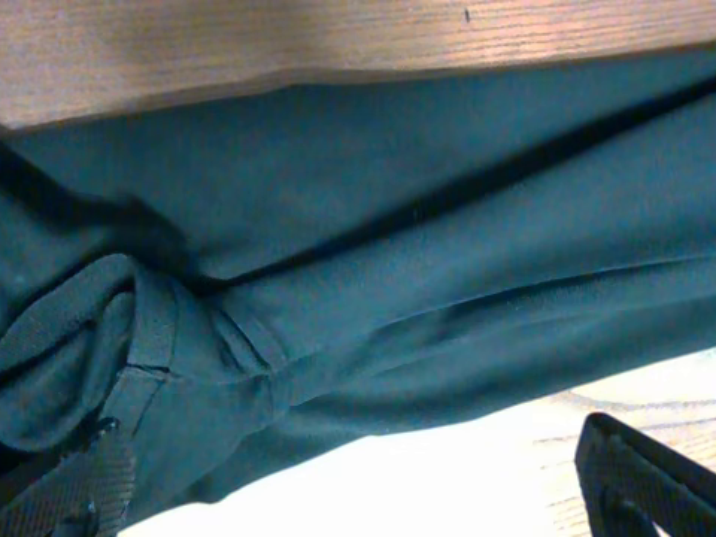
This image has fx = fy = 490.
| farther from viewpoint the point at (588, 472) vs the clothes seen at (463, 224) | the clothes seen at (463, 224) |
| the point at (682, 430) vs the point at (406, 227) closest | the point at (406, 227) |
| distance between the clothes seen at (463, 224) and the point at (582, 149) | 0.071 meters |
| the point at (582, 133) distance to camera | 0.232 meters |
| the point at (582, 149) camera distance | 0.233 meters |
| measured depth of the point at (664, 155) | 0.233 meters |
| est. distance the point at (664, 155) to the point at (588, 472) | 0.206 meters |
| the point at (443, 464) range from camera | 0.253 meters |
